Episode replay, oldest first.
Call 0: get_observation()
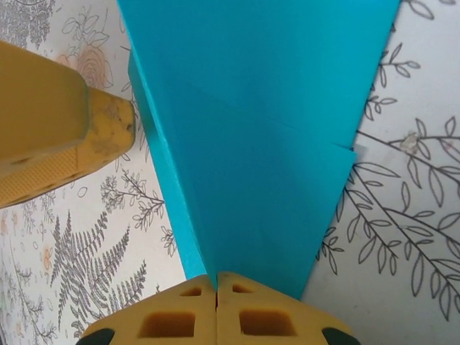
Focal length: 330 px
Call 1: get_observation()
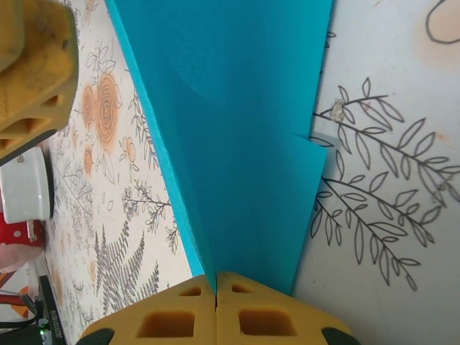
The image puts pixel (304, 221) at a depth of 3.1 in.
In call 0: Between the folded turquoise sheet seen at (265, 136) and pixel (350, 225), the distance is 1.2 in.
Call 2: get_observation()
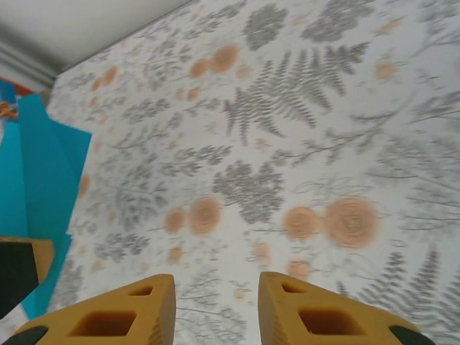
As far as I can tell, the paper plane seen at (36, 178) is 11.3 in from the camera.
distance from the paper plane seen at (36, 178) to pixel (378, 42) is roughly 12.7 in
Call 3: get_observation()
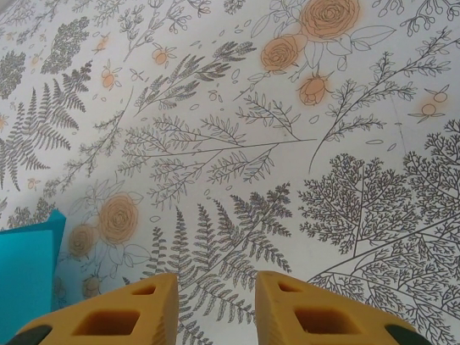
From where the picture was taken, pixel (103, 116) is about 11.6 in away.
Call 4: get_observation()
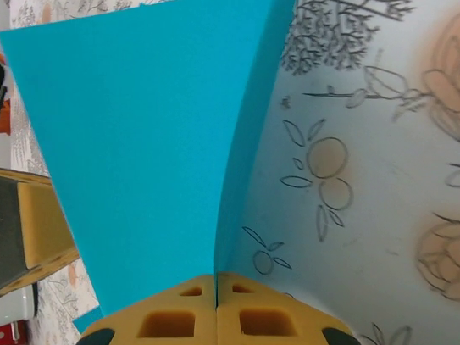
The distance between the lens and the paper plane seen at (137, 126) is 4.2 in.
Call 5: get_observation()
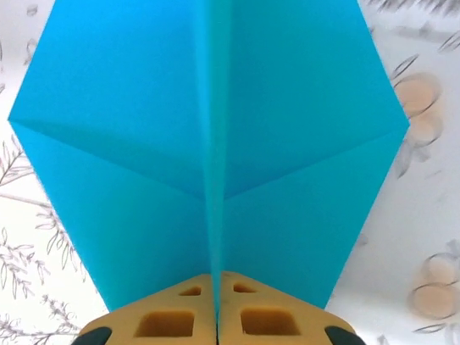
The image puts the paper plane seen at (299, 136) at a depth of 3.5 in.
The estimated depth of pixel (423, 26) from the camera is 3.8 in.
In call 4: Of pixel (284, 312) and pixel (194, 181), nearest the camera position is pixel (284, 312).
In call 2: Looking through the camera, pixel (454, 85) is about 9.8 in away.
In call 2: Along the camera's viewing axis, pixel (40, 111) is 11.2 in out.
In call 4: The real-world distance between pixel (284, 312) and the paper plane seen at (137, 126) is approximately 2.8 in.
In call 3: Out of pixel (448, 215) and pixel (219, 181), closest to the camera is pixel (448, 215).
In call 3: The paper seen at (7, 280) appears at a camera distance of 9.2 in.
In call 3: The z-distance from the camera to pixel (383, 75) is 8.1 in.
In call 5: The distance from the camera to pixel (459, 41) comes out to 3.8 in.
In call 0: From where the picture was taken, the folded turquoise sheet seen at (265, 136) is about 3.4 in away.
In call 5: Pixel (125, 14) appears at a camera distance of 3.2 in.
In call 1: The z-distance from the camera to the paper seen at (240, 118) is 3.2 in.
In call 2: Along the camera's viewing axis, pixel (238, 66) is 15.4 in out.
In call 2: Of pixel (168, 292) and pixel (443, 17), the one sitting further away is pixel (443, 17).
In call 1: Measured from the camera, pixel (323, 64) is 2.9 in away.
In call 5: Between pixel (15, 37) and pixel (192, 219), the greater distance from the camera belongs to pixel (15, 37).
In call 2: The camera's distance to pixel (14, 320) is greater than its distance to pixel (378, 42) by 8.1 in.
